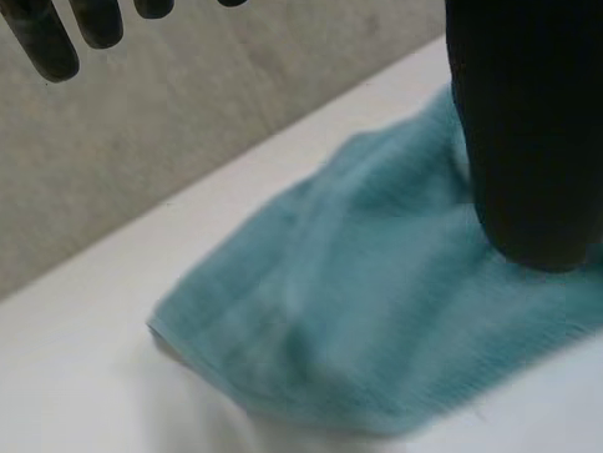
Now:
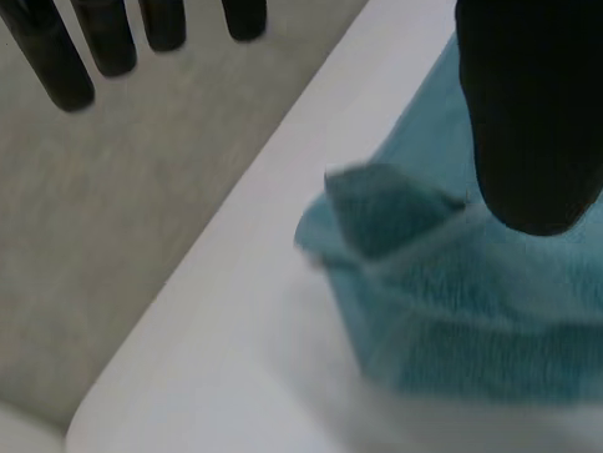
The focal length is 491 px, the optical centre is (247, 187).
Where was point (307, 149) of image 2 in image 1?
[259, 183]
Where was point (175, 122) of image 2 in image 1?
[149, 107]
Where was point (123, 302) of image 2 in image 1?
[27, 256]
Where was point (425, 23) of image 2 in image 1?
[412, 114]
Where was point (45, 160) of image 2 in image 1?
[8, 90]
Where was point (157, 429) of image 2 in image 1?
out of view
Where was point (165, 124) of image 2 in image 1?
[139, 104]
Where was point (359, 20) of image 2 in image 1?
[360, 86]
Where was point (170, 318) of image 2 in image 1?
[62, 289]
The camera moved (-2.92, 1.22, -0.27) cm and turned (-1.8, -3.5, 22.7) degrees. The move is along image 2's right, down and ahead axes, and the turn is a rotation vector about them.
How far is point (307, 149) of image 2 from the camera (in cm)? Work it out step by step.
Same point in image 1: (259, 183)
Lens distortion: small
Corrected for the turn = (259, 183) rotated by (1.8, 3.5, -22.7) degrees = (283, 158)
Shift in x = 283 − 307 = -24 px
Pixels from centre = 283 − 247 = 36 px
Depth = (focal length × move right − pixels from centre × move ahead) ÷ shift = (491 × (-2.92) − 36 × (-0.27)) ÷ (-24) = (-1433.72 − (-9.72)) ÷ (-24) = -1424 ÷ (-24) = 59.3 cm
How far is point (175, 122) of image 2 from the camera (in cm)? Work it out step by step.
Same point in image 1: (149, 107)
Lens distortion: small
Corrected for the turn = (149, 107) rotated by (1.8, 3.5, -22.7) degrees = (153, 130)
Shift in x = 153 − 175 = -22 px
Pixels from centre = 153 − 247 = -94 px
Depth = (focal length × move right − pixels from centre × move ahead) ÷ shift = (491 × (-2.92) − (-94) × (-0.27)) ÷ (-22) = (-1433.72 − 25.38) ÷ (-22) = -1459.1 ÷ (-22) = 66.3 cm
